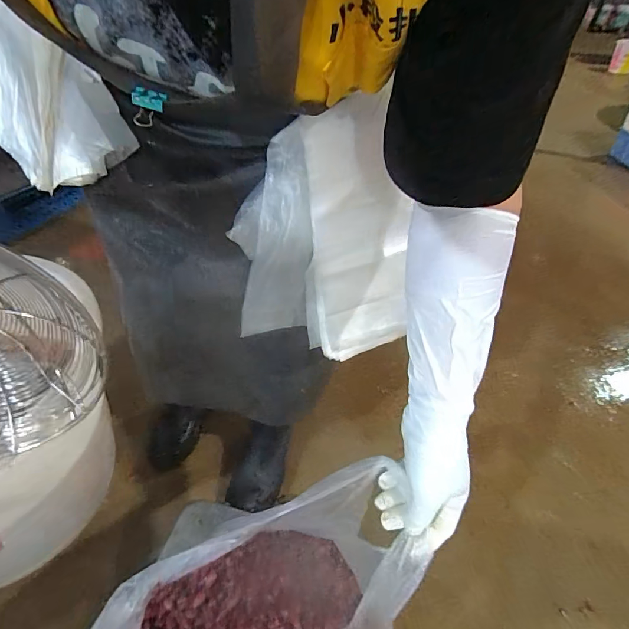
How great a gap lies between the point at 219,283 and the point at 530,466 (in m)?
0.823

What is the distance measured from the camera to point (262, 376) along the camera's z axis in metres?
0.668

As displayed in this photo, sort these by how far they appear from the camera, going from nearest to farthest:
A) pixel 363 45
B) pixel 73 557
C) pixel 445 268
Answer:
pixel 363 45
pixel 445 268
pixel 73 557

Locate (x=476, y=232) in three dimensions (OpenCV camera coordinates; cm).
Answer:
(12.5, -6.3, 31.6)

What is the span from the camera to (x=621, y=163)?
2201 millimetres

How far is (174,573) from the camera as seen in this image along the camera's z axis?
1.671ft

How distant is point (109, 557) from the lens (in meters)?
0.712

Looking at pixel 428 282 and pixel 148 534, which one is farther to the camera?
pixel 148 534

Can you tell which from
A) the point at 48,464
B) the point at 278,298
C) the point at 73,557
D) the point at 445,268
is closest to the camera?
the point at 445,268

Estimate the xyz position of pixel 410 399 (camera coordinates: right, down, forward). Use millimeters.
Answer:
(87, 77, 368)

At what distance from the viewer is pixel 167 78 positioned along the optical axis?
26.8 centimetres

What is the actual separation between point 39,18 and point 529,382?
121.7 cm

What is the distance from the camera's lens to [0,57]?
43.3cm

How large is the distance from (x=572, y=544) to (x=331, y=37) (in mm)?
949

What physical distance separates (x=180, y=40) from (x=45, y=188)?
324mm

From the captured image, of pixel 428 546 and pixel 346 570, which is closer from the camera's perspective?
pixel 428 546

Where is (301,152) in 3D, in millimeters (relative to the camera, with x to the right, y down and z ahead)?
(-13, -162, 409)

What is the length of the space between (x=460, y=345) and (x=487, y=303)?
1.59 inches

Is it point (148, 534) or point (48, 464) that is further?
point (148, 534)

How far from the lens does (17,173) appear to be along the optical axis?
1723mm

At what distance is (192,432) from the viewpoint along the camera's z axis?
34.30 inches

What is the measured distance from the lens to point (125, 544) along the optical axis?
0.732 m

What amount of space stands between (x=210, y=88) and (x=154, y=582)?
55.3 cm
